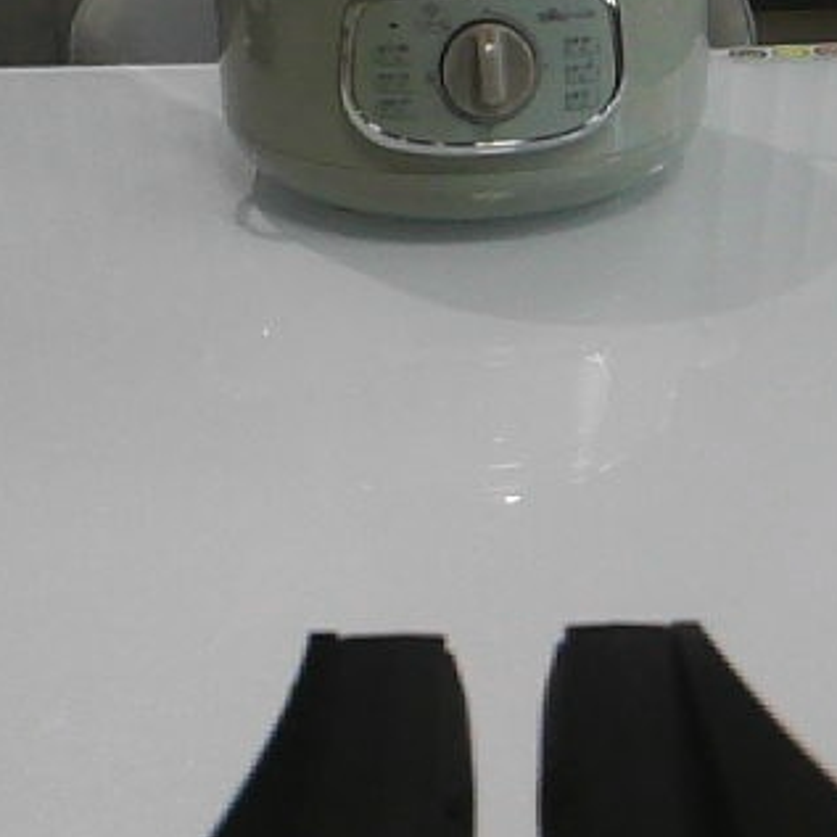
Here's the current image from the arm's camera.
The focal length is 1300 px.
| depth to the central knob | 54.2 cm |
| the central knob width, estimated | 4.0 cm |
